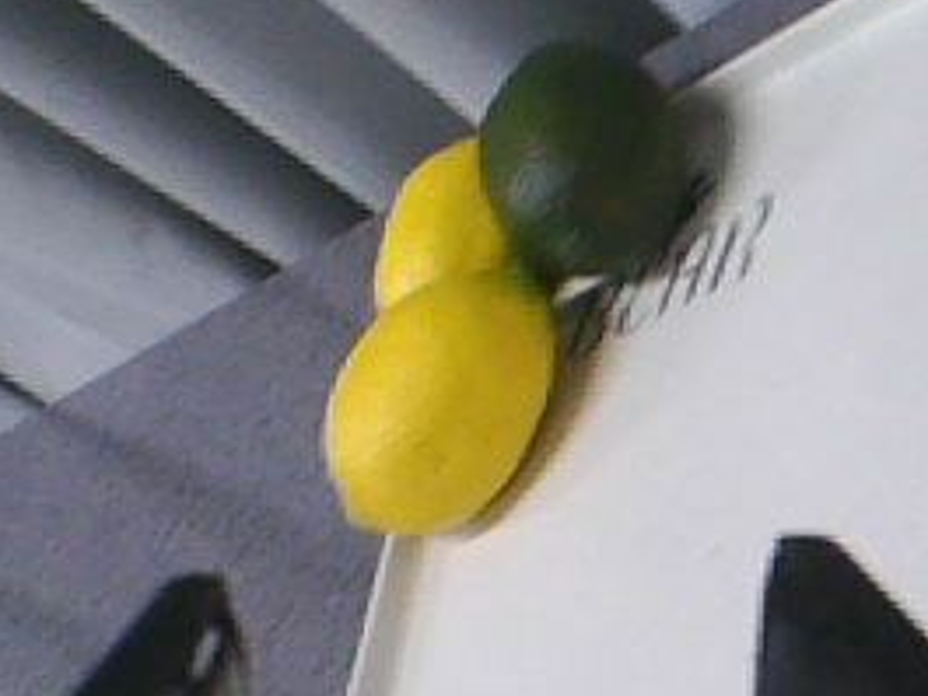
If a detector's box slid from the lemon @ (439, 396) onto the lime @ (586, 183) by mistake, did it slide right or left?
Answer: right
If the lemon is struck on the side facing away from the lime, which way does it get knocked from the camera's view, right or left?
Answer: right
